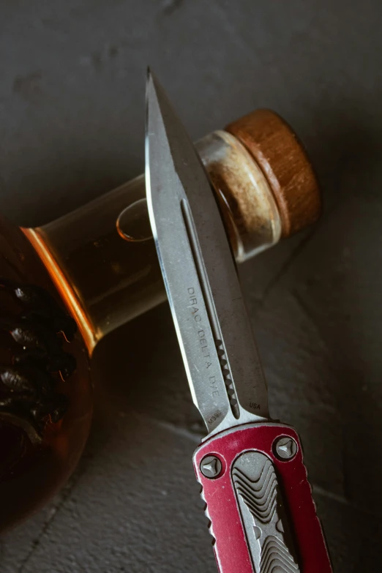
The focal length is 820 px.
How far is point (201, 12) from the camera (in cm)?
27.0
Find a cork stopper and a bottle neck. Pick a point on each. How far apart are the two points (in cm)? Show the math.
Cork stopper: pixel (281, 167), depth ≈ 21.6 cm
Bottle neck: pixel (126, 245), depth ≈ 22.2 cm
Gap in the image plane ≈ 4.6 cm
Depth gap = 22.2 - 21.6 = 0.6 cm
Distance = √(gap in the image plane² + depth gap²) = √(4.6² + 0.6²) = 4.6 cm
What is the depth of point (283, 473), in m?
0.197
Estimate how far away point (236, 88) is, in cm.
26.5
